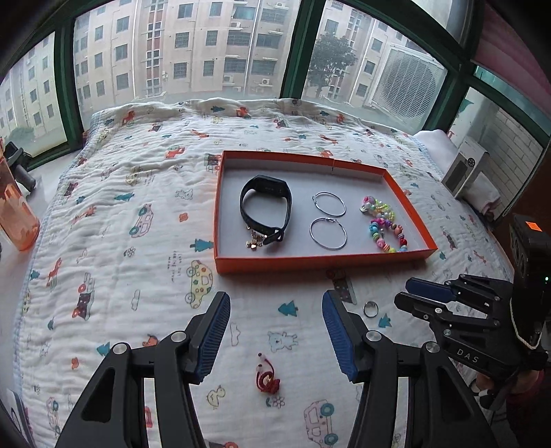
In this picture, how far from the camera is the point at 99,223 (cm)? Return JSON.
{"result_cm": 20.8}

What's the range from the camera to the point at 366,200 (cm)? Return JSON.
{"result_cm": 30.1}

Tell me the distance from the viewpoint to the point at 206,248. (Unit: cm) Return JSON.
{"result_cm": 22.1}

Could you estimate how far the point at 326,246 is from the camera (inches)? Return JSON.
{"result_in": 9.8}

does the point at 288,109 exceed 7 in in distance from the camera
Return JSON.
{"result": true}

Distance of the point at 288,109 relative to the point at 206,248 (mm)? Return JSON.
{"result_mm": 419}

